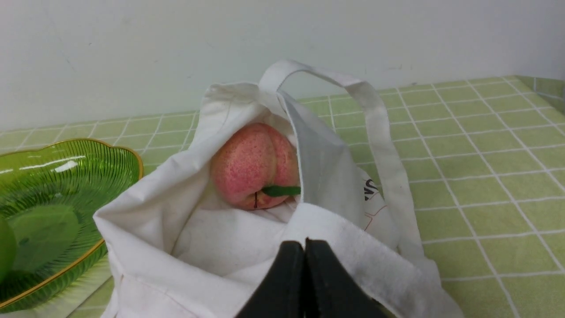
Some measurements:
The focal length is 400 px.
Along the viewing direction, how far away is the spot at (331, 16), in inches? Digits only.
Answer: 20.4
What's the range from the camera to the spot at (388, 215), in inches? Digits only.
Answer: 12.4
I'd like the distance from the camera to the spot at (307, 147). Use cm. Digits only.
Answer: 25.7
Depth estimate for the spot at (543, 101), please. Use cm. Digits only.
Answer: 52.3
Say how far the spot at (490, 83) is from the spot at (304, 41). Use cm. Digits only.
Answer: 27.5
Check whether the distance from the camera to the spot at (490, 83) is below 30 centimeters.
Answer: No
